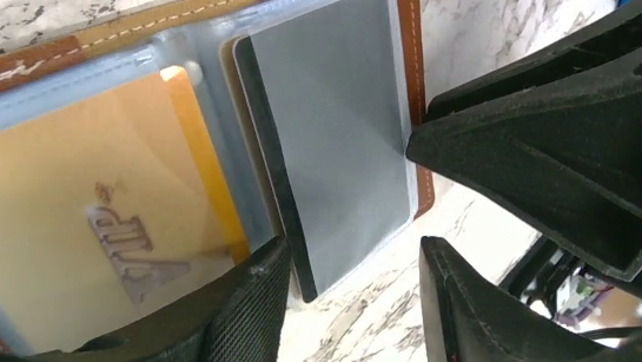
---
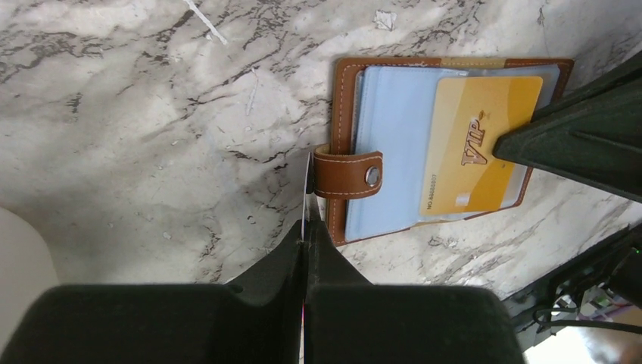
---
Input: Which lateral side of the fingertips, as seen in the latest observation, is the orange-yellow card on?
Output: Right.
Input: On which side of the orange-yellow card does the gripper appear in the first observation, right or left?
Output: Right.
